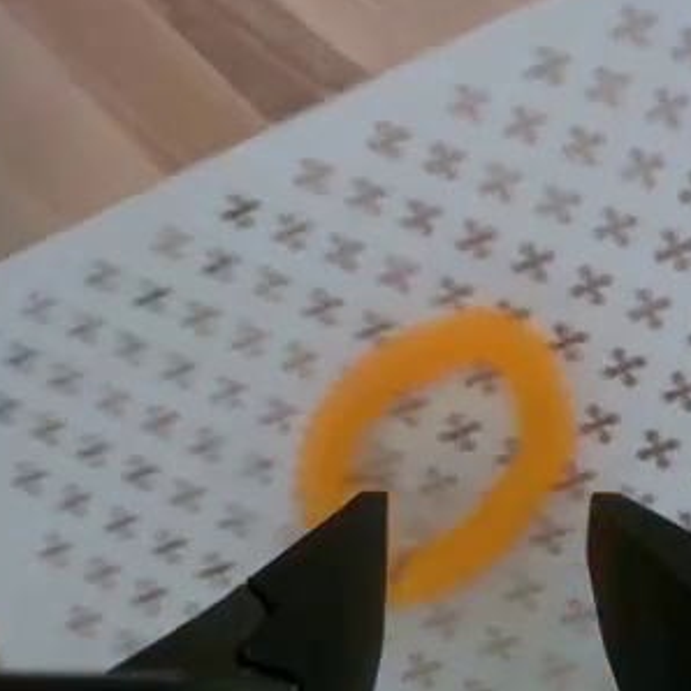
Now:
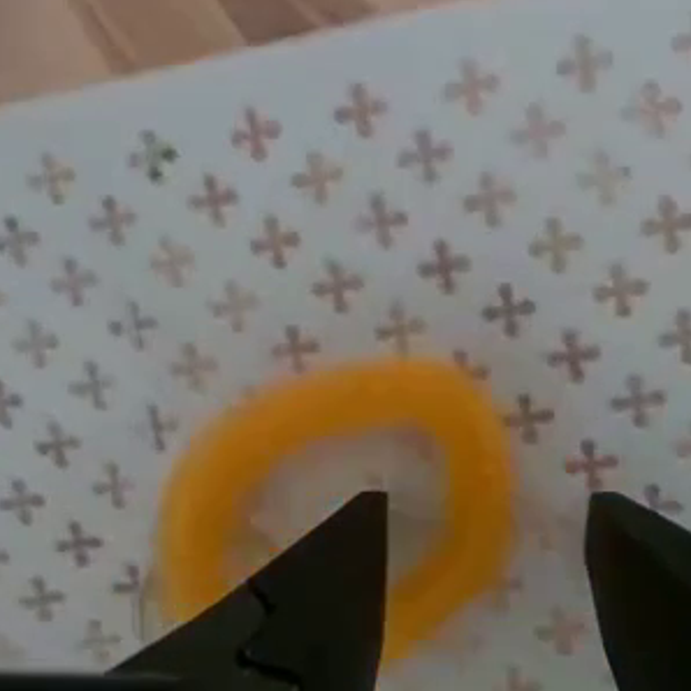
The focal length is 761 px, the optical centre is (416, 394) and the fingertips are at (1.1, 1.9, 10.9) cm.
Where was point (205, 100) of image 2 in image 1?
[270, 161]
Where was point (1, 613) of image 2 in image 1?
[185, 587]
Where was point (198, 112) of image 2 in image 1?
[266, 171]
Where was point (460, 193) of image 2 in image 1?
[479, 183]
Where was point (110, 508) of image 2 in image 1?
[256, 486]
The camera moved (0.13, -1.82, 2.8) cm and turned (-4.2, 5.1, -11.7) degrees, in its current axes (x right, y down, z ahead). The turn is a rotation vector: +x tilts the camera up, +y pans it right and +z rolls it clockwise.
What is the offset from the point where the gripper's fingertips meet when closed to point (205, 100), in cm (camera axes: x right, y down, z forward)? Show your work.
Match in image 1: (270, 161)
Lens distortion: small
Corrected for the turn = (270, 161) rotated by (4.2, -5.1, 11.7) degrees = (253, 60)
Shift in x = 253 - 205 = 48 px
Pixels from centre = 253 - 416 = -163 px
Depth = (focal length × move right - pixels from centre × move ahead) / shift = (761 × 0.13 - (-163) × 2.8) / 48 = (98.93 - (-456.4)) / 48 = 555.33 / 48 = 11.6 cm
Right of the camera = (x - centre x) × depth / focal length = (205 - 416) × 11.6 / 761 = -3.2 cm
Down from the camera = (y - centre y) × depth / focal length = (100 - 394) × 11.6 / 761 = -4.5 cm
From the fingertips = (right, down, depth) - fingertips = (-3.2, -4.5, 11.6) - (1.1, 1.9, 10.9) = (-4.3, -6.4, 0.7) cm
Between the fingers? no
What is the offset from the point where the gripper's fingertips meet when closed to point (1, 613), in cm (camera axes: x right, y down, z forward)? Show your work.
Match in image 1: (185, 587)
Lens distortion: small
Corrected for the turn = (185, 587) rotated by (4.2, -5.1, 11.7) degrees = (83, 476)
Shift in y = 476 - 613 = -137 px
Pixels from centre = 476 - 394 = 82 px
Depth = (focal length × move down - pixels from centre × move ahead) / shift = (761 × (-1.82) - 82 × 2.8) / (-137) = (-1385.02 - 229.6) / (-137) = -1614.62 / (-137) = 11.8 cm
Right of the camera = (x - centre x) × depth / focal length = (1 - 416) × 11.8 / 761 = -6.4 cm
Down from the camera = (y - centre y) × depth / focal length = (613 - 394) × 11.8 / 761 = 3.4 cm
From the fingertips = (right, down, depth) - fingertips = (-6.4, 3.4, 11.8) - (1.1, 1.9, 10.9) = (-7.5, 1.5, 0.9) cm
Between the fingers? no
